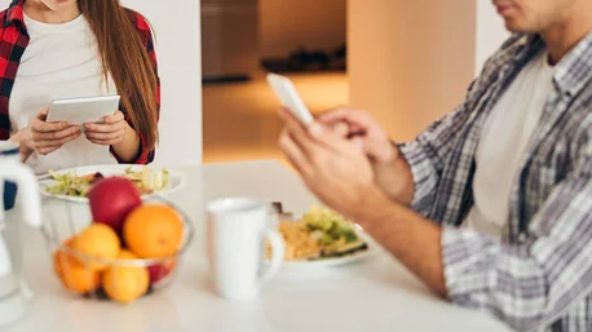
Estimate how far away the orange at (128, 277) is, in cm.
129.6
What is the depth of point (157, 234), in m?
1.312
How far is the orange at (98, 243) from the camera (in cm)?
129.2
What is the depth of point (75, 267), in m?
1.308
